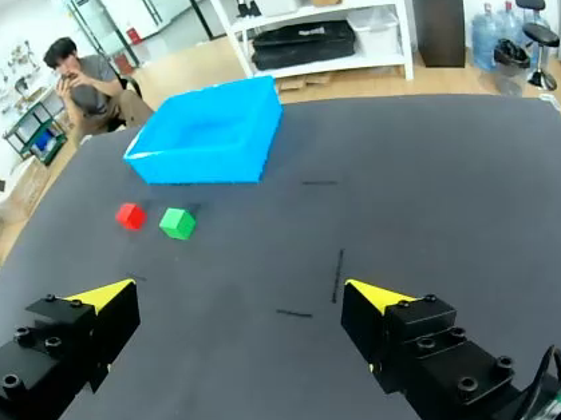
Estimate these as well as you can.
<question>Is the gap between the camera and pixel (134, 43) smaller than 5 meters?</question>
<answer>Yes.</answer>
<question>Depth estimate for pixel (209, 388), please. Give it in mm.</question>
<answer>236</answer>
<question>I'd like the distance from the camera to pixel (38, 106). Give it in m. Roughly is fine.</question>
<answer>2.84</answer>
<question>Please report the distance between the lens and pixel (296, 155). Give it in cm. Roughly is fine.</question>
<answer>39</answer>
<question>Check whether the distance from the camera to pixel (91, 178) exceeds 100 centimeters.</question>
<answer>No.</answer>
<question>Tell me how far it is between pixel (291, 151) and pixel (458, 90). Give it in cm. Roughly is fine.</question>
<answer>157</answer>
